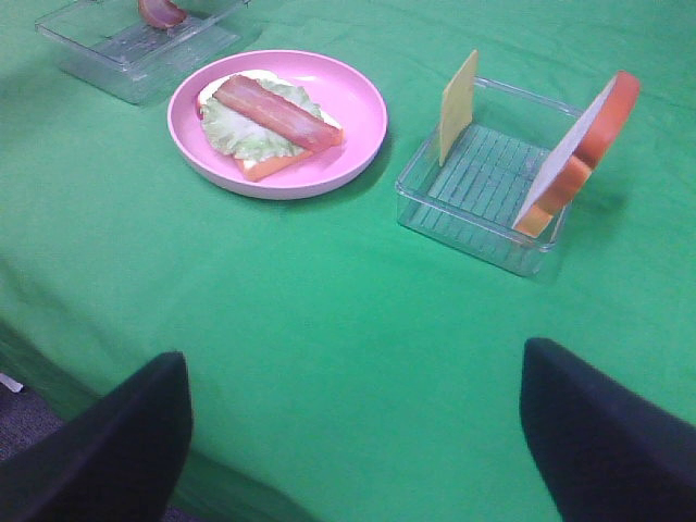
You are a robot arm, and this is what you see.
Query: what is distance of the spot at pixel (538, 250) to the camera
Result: 41.8 cm
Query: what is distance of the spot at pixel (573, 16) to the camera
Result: 74.5 cm
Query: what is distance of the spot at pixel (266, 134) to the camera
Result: 49.5 cm
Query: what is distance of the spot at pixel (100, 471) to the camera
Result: 7.9 cm
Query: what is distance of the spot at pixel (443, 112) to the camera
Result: 48.6 cm
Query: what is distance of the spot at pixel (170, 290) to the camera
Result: 41.1 cm
